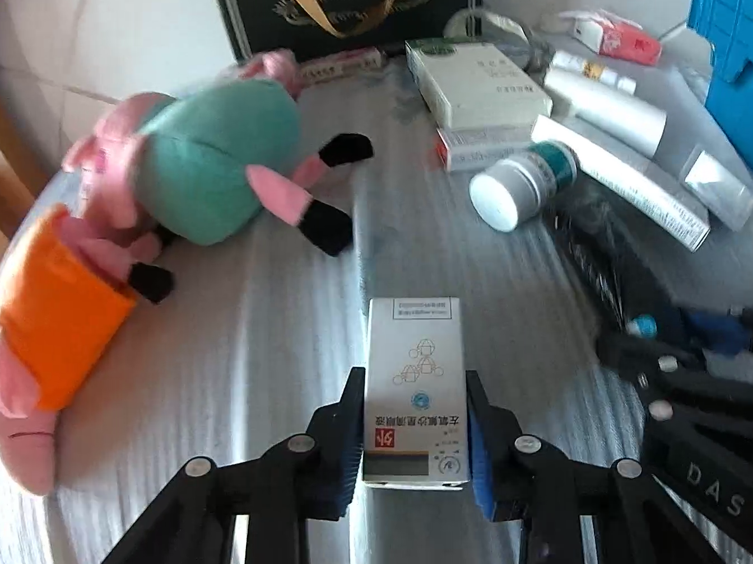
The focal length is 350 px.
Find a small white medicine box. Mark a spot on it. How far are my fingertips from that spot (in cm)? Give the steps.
Where the fingertips would meet: at (409, 380), depth: about 13.1 cm
Small white medicine box: at (416, 389), depth: about 9.9 cm
Ahead = object depth - fingertip depth = 9.9 - 13.1 = -3.2 cm
Right of the fingertips: about 0.2 cm
Down from the fingertips: about -0.6 cm
Distance = sqrt(ahead^2 + right^2 + down^2) = sqrt((-3.2)^2 + 0.2^2 + (-0.6)^2) = 3.3 cm
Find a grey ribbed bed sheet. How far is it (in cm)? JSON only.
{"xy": [216, 361], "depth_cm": 14.6}
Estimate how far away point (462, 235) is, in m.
0.175
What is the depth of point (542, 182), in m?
0.159
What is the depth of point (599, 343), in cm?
13.5
